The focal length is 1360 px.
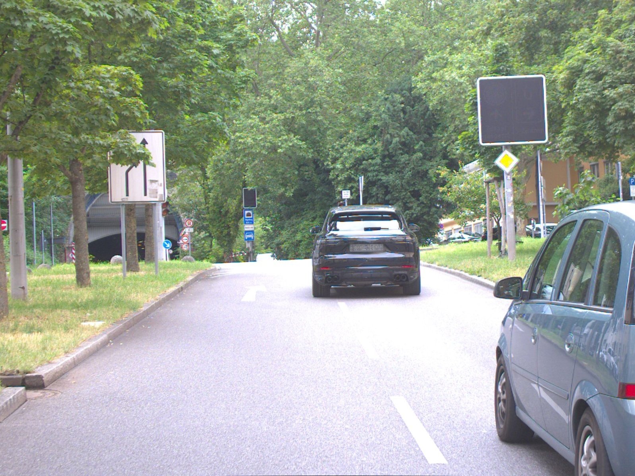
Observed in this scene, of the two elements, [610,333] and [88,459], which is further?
[88,459]

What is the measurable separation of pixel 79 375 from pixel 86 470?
4.91 m

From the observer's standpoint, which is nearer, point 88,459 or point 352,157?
point 88,459

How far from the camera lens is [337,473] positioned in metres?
8.17

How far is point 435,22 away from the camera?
76259 mm

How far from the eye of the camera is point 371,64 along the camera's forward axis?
73.4m

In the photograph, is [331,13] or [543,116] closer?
[543,116]

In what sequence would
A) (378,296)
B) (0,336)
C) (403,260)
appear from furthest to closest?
(378,296), (403,260), (0,336)

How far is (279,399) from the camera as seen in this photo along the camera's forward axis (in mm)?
11512

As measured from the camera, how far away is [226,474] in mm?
8115

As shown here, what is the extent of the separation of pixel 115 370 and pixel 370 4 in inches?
2411

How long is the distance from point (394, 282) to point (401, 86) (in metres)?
48.2

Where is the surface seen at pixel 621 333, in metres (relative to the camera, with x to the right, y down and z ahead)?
(1.38, 0.43, 6.16)

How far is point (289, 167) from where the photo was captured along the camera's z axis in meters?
75.1

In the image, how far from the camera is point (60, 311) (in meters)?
19.6

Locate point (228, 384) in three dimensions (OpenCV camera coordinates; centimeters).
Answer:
(-81, 132, 1234)

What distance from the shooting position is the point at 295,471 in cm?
823

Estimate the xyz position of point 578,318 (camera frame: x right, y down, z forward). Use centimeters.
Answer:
(136, 42, 710)

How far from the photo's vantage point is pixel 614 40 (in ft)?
99.5

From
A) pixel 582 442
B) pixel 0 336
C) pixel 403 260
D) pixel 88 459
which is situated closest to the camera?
pixel 582 442

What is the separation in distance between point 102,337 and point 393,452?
7501 millimetres

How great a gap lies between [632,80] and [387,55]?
44351 millimetres

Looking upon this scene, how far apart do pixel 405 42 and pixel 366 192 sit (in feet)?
30.7
